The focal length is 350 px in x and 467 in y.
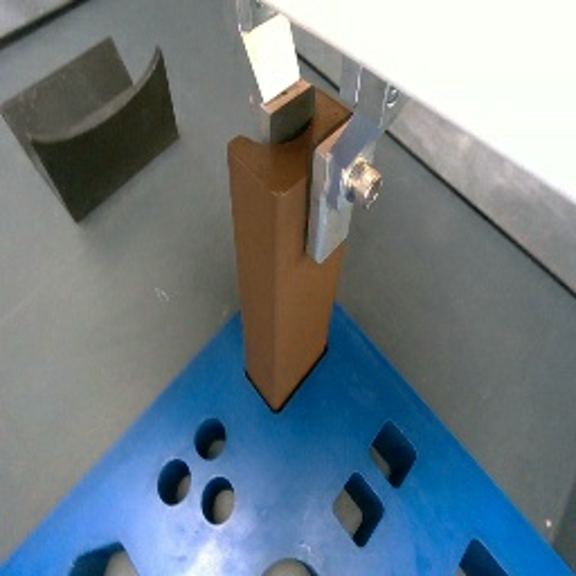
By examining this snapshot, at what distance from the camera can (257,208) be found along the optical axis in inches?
5.35

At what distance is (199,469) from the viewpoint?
0.664 ft

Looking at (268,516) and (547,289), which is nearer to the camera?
(268,516)

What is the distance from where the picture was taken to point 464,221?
0.34 meters

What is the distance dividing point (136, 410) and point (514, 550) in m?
0.25

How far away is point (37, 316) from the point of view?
28.5 centimetres

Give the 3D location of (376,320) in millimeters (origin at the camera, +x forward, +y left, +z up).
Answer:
(299, -81, -19)

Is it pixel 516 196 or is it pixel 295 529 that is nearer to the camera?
pixel 295 529

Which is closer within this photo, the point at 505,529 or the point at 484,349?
the point at 505,529

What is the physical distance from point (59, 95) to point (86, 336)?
19.5cm

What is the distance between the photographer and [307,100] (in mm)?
137

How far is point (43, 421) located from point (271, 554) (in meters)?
0.18

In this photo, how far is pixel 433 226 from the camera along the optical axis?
1.110 feet

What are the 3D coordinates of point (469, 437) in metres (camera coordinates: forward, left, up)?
(0.265, -0.143, -0.084)

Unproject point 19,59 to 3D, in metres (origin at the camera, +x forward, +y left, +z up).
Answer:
(0.399, 0.300, 0.198)

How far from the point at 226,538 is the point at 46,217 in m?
0.28

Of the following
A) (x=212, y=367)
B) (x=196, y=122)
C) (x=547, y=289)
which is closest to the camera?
(x=212, y=367)

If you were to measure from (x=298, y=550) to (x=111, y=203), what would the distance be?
0.28m

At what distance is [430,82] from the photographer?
0.07m

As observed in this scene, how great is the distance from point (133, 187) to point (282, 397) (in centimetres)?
22.5

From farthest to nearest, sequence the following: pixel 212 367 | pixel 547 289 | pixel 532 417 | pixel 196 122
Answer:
pixel 196 122, pixel 547 289, pixel 532 417, pixel 212 367

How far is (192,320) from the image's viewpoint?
0.953ft

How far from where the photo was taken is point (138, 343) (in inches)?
11.07
